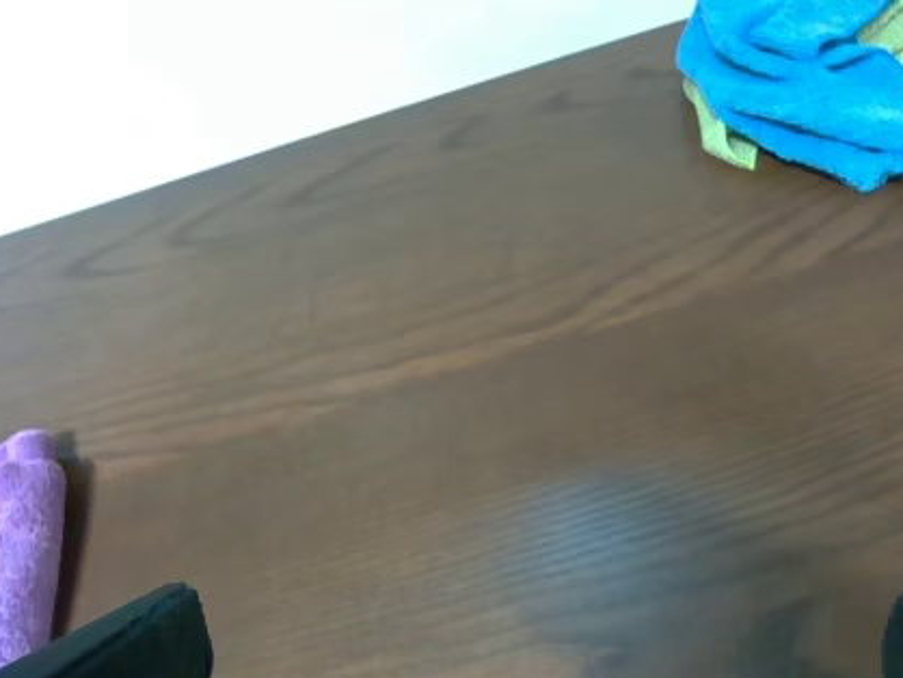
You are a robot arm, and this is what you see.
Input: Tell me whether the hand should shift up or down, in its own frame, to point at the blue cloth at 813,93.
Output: The gripper should go up.
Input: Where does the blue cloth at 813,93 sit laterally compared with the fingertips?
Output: Approximately 167 millimetres right.
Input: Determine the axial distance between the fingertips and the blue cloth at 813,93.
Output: The blue cloth at 813,93 is 393 millimetres ahead.
